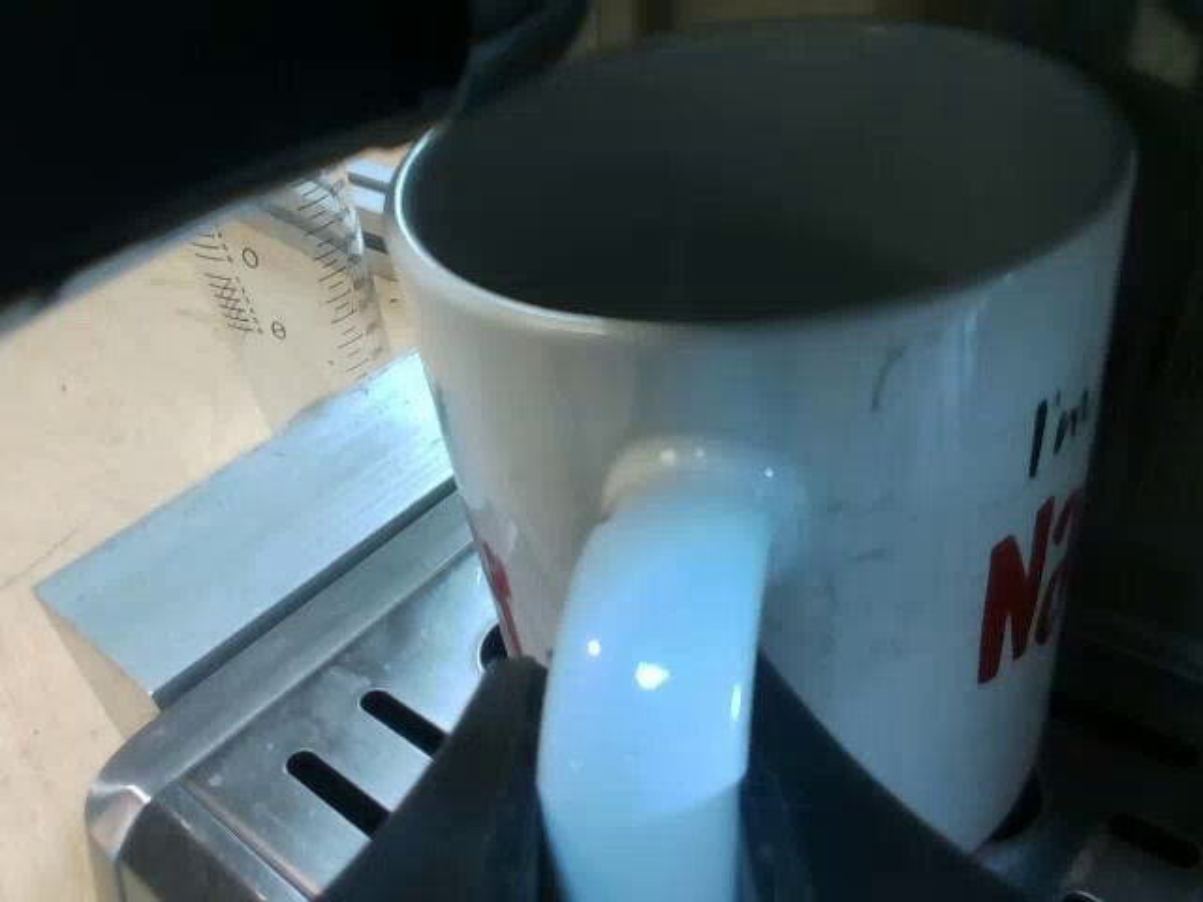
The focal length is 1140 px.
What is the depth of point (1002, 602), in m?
0.129
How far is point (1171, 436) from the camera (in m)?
0.163
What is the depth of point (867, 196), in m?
0.162
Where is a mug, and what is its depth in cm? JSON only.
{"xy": [848, 433], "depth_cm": 10.5}
